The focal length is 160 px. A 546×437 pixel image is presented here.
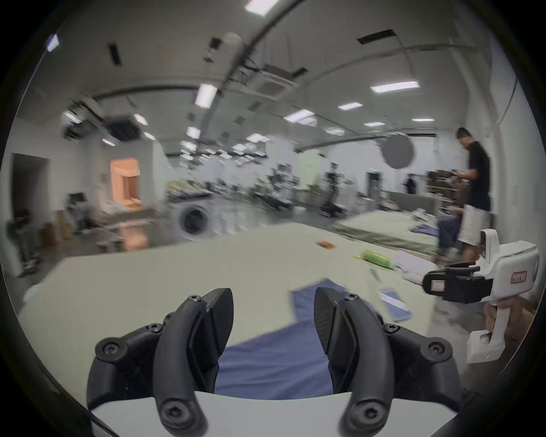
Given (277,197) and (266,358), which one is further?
(277,197)

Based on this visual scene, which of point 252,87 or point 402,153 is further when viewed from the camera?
point 252,87

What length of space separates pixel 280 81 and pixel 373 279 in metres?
4.03

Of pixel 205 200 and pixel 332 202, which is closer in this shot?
pixel 205 200

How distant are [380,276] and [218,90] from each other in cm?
527.8

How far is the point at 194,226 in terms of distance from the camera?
2.06 meters

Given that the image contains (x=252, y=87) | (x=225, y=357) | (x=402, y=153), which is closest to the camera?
(x=225, y=357)

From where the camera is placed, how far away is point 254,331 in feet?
1.16

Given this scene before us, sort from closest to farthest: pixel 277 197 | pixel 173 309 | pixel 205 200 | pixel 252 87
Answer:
pixel 173 309, pixel 205 200, pixel 252 87, pixel 277 197

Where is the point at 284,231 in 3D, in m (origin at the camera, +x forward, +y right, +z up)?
(1.200, 0.079, -0.095)

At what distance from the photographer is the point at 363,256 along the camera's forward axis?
699 mm

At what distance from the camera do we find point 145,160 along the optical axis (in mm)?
4849

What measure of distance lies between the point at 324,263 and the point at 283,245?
0.936 feet

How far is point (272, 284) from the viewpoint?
1.855ft

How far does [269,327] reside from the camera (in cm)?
36.9

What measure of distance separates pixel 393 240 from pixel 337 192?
343.9cm

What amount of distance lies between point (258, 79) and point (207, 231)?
3340 millimetres

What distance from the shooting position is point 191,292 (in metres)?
0.49

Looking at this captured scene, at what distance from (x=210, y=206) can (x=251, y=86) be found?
3.11 m

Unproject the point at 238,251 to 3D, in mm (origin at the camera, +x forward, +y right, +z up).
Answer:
(849, -191, -178)

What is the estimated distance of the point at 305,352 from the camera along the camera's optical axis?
280mm

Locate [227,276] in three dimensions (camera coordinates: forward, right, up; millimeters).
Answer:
(614, -188, -233)

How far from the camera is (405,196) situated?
2527mm
